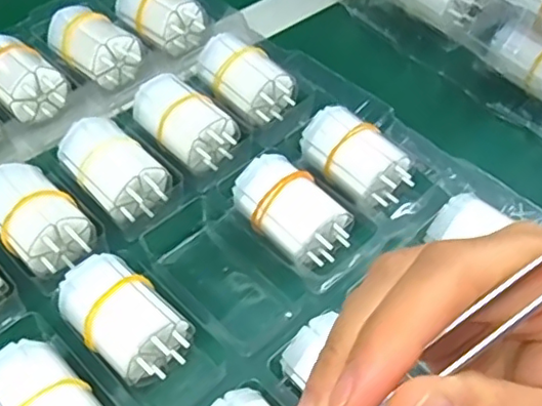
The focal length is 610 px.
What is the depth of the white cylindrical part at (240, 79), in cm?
38.8
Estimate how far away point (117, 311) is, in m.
0.275
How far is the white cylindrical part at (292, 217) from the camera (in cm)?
33.0
